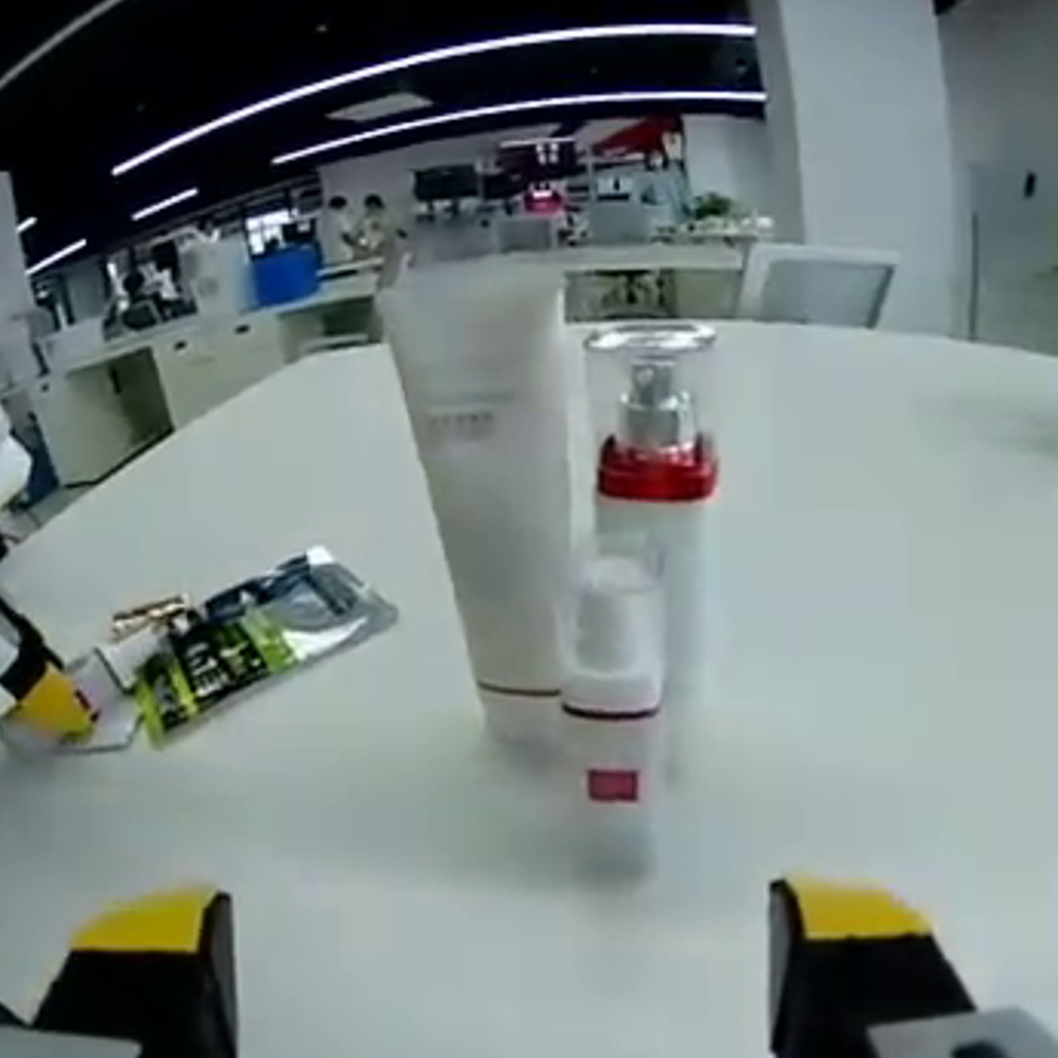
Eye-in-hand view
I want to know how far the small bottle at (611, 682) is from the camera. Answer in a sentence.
The distance from the camera to the small bottle at (611, 682) is 17 centimetres.
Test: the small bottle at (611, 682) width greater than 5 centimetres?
No
